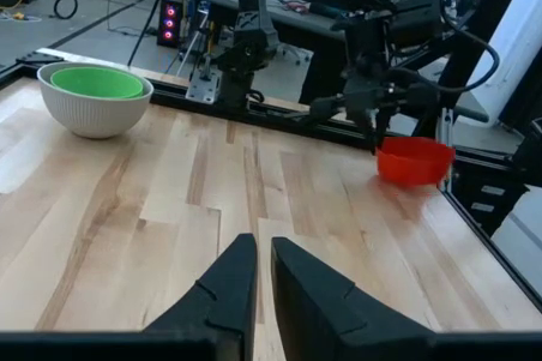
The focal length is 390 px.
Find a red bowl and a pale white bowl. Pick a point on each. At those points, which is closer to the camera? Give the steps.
Red bowl: pixel (410, 157), depth ≈ 63.7 cm
Pale white bowl: pixel (96, 118), depth ≈ 48.5 cm
Comparison: 48.5 < 63.7
Answer: pale white bowl
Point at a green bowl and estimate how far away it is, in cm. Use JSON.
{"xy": [101, 83], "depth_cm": 57.6}
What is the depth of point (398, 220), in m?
0.529
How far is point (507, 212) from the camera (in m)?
0.769
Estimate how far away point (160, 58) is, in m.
3.764
